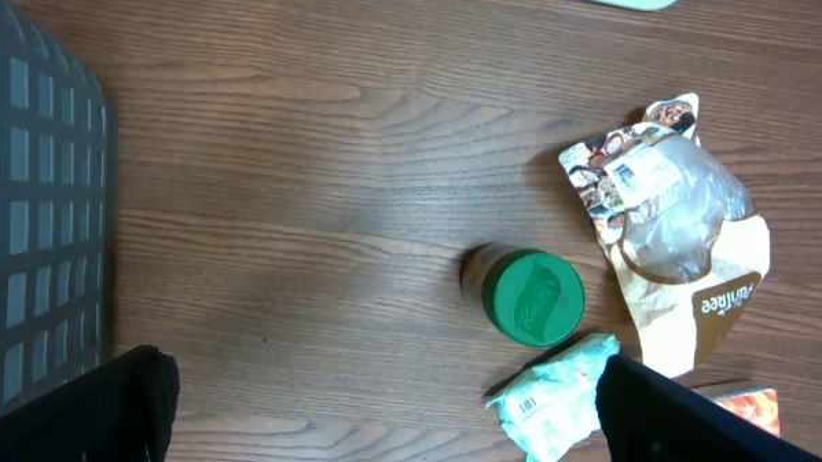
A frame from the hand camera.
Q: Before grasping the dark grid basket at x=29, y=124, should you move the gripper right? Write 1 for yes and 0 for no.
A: 0
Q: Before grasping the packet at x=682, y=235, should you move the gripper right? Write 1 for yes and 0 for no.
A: 1
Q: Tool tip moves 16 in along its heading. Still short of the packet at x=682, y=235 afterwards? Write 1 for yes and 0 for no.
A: 0
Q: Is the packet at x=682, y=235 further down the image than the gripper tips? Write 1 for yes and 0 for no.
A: 0
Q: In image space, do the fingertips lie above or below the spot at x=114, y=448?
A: above
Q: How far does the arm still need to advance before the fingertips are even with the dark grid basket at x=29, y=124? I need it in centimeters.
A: 15 cm
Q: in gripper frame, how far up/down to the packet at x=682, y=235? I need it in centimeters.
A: down: 10 cm
